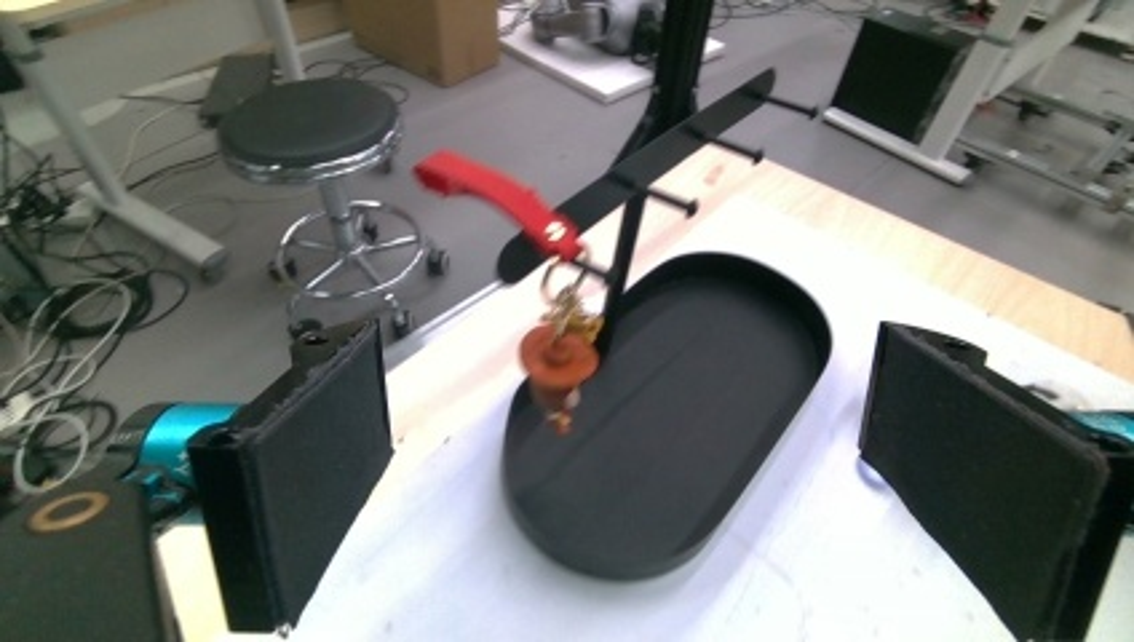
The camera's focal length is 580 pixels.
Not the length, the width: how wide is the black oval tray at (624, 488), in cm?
Probably around 13.5 centimeters.

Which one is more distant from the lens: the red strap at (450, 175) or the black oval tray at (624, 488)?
That's the black oval tray.

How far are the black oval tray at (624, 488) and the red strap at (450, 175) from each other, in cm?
Looks like 23.0 centimeters.

